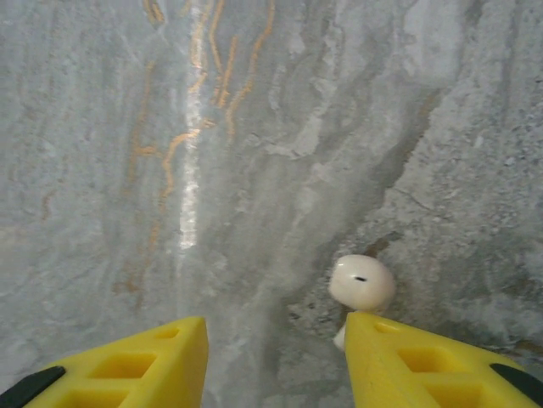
1. The surface at (x=463, y=247) and the surface at (x=176, y=256): which is further from the camera?
surface at (x=176, y=256)
2. Camera distance of the surface at (x=70, y=34)? Measure in meters. Leave out the unit.
0.123
3. Estimate depth: the surface at (x=151, y=158). Measure in meters. Leave out the unit.
0.118
4. I'd like the distance from the camera to the surface at (x=239, y=82). Measure in meters. Leave out the unit.
0.106
5. Let me know the depth of the surface at (x=321, y=127). Measure in meters. Leave out the unit.
0.101
